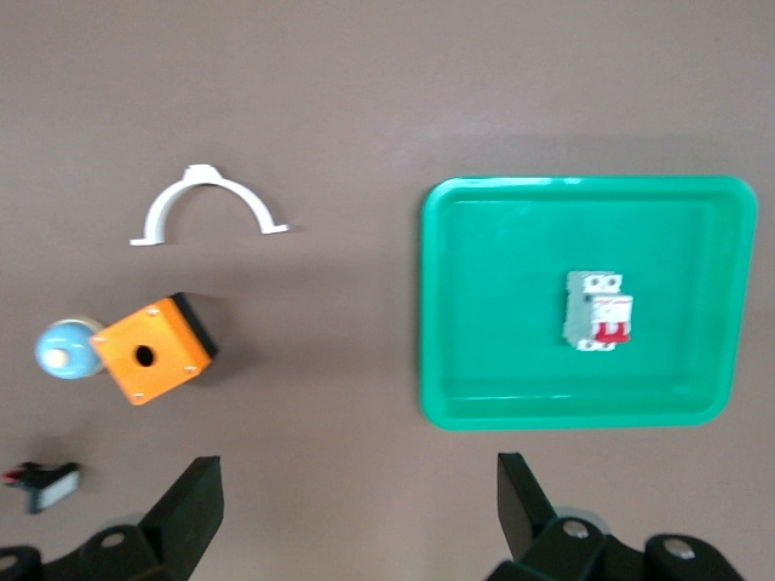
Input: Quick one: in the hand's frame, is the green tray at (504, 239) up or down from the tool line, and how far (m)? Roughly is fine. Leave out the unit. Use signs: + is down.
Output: -0.08
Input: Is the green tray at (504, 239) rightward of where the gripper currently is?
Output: Yes.
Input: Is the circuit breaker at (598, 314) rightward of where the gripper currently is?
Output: Yes.
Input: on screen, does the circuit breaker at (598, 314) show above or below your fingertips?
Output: Above.
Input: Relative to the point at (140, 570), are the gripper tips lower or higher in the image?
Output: Higher.
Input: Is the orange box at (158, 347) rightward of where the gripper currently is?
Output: No.
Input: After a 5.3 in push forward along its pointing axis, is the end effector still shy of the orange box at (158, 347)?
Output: Yes.
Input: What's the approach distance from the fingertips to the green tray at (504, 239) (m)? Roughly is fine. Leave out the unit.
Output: 0.33
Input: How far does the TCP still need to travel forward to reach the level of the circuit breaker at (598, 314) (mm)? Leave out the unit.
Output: 274
